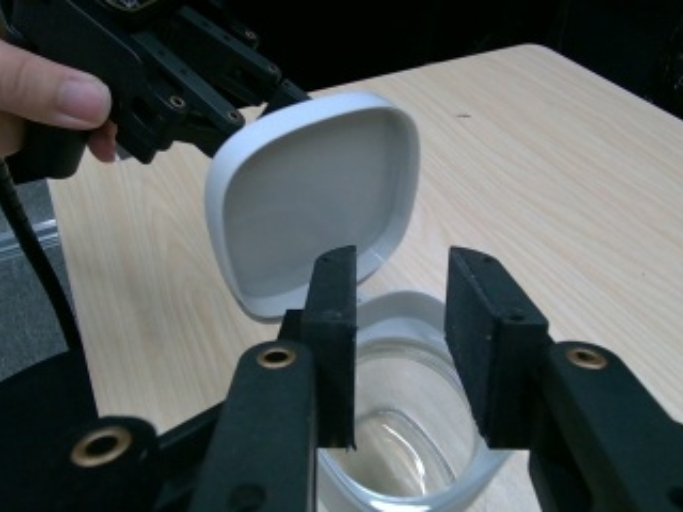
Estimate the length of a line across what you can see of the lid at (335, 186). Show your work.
Real span: about 7.6 cm
Edge pixels: (213, 242), (417, 150)
Span in pixels = sqrt((417 - 213)^2 + (242 - 150)^2) = 224 px
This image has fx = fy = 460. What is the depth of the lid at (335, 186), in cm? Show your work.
Distance = focal length * real span / span in pixels = 460 * 7.6 / 224 = 15.6 cm
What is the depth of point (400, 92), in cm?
49.8
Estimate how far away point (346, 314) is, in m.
0.080
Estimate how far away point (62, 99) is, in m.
0.156
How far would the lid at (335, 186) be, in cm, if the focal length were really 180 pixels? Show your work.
Distance = focal length * real span / span in pixels = 180 * 7.6 / 224 = 6.1 cm
